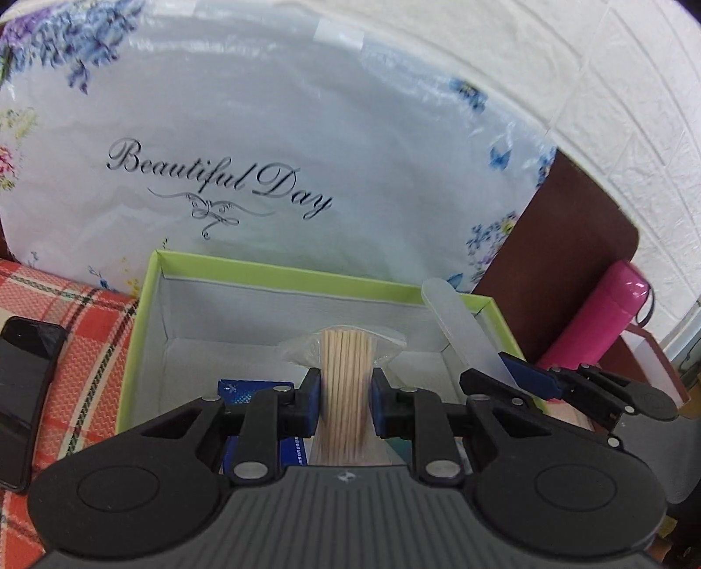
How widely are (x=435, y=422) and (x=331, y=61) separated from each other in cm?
19.3

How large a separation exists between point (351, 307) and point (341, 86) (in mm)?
155

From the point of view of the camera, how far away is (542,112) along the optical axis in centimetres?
20.0

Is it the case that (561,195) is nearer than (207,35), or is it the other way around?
(207,35)

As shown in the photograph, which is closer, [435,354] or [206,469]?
[206,469]

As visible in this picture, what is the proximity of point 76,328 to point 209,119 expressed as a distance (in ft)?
0.66

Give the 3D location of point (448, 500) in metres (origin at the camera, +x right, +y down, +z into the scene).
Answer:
(0.019, 0.039, 0.050)

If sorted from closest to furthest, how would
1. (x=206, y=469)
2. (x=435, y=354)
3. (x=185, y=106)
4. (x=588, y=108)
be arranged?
(x=206, y=469)
(x=185, y=106)
(x=588, y=108)
(x=435, y=354)

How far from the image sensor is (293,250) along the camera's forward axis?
9.66 inches

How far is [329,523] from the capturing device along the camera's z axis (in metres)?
0.05

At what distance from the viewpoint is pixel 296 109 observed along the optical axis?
17.6 cm

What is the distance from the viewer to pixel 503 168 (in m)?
0.21

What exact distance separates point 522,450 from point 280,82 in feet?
0.69

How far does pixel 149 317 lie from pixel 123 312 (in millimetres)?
119

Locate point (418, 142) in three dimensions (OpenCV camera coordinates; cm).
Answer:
(4.8, -10.3, 19.7)

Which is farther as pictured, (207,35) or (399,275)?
(399,275)

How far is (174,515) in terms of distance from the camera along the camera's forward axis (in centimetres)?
4.2

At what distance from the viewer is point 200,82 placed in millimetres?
154

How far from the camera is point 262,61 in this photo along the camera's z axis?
153 millimetres

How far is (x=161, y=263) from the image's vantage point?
182 mm

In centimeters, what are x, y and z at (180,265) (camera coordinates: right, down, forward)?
(-10.4, -1.9, 18.6)

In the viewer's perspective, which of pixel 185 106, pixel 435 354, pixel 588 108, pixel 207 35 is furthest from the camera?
pixel 435 354

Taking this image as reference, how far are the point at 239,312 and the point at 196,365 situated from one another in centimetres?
5.6
